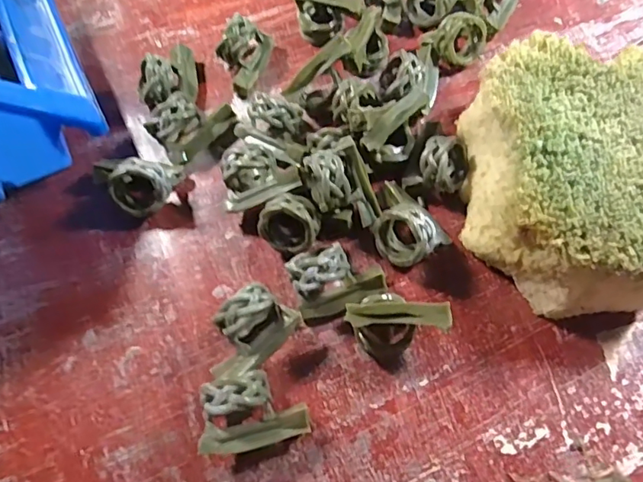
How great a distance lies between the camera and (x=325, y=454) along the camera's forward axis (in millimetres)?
188

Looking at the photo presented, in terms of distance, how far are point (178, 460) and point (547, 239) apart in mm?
159

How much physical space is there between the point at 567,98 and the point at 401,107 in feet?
0.224

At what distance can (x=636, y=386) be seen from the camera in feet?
0.618

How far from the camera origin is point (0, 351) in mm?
214

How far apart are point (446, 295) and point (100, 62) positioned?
0.714ft

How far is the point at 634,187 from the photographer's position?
0.584ft

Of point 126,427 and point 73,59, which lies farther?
point 73,59

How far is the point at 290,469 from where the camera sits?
18.7 centimetres

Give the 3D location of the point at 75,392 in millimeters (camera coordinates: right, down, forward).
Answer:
(-96, 59, 204)

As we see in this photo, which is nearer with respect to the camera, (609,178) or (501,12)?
(609,178)

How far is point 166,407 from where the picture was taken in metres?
0.200

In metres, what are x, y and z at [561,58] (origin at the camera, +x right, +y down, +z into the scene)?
(0.102, -0.078, 0.207)

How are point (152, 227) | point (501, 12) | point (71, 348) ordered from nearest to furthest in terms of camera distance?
point (71, 348), point (152, 227), point (501, 12)

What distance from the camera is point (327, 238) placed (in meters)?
0.224

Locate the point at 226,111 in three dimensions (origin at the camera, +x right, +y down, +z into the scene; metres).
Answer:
(-0.045, -0.062, 0.246)

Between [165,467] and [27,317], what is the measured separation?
0.289 ft

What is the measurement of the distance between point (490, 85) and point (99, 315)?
0.189 metres

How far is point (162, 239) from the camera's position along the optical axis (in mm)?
231

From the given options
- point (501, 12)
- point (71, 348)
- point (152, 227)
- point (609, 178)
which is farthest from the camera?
point (501, 12)

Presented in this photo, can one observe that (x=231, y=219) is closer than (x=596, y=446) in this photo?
No

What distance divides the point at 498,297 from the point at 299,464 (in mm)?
104

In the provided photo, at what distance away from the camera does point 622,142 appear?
7.35 inches
